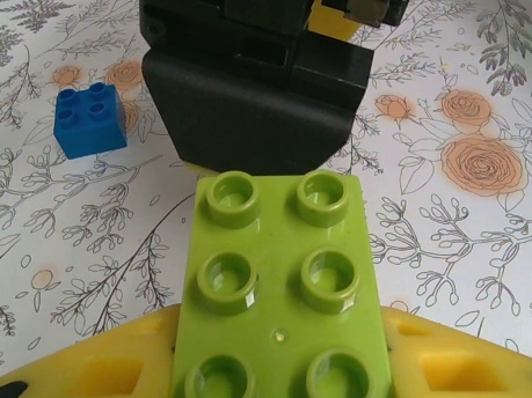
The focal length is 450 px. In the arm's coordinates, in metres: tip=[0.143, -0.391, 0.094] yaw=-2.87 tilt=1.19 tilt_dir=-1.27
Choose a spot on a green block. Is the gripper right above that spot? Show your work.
Green block: at (283, 348)
Spot straight below the gripper: (281, 329)
Error right in the picture: about 0.002 m
Error up in the picture: about -0.013 m
Picture right, in the arm's axes = (cos(yaw), sin(yaw)) = (cos(-2.87), sin(-2.87)) = (-0.963, -0.268)
Picture up, in the arm's axes = (-sin(yaw), cos(yaw)) = (0.268, -0.963)
Move = error right * picture right + error up * picture up = 0.002 * (-0.963, -0.268) + (-0.013) * (0.268, -0.963) = (-0.005, 0.012) m
Goal = tip + move = (0.143, -0.391) + (-0.005, 0.012) = (0.138, -0.379) m
Distance to move = sqrt((-0.005)^2 + 0.012^2) = 0.013 m
Lined up (within 0.02 m)? 0.013 < 0.02, so yes
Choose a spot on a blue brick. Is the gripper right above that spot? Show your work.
Blue brick: at (89, 117)
Spot straight below the gripper: (281, 329)
Error right in the picture: about -0.099 m
Error up in the picture: about 0.136 m
Picture right, in the arm's axes = (cos(yaw), sin(yaw)) = (cos(-2.87), sin(-2.87)) = (-0.963, -0.268)
Picture up, in the arm's axes = (-sin(yaw), cos(yaw)) = (0.268, -0.963)
Move = error right * picture right + error up * picture up = -0.099 * (-0.963, -0.268) + 0.136 * (0.268, -0.963) = (0.132, -0.104) m
Goal = tip + move = (0.143, -0.391) + (0.132, -0.104) = (0.275, -0.495) m
Distance to move = sqrt(0.132^2 + (-0.104)^2) = 0.168 m
Lined up (within 0.02 m)? 0.168 >= 0.02, so no
